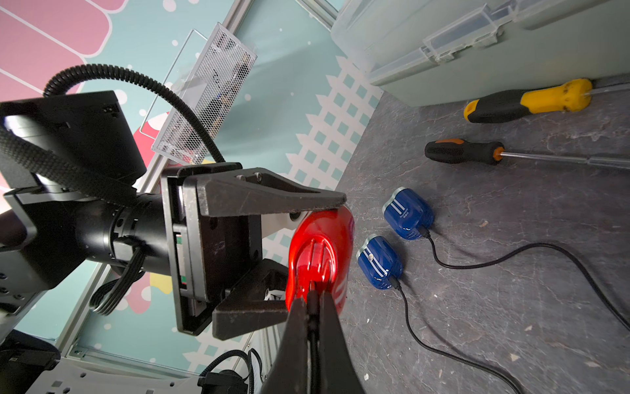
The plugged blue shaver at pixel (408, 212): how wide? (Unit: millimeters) 54
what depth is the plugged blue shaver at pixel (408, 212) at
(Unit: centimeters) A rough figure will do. 30
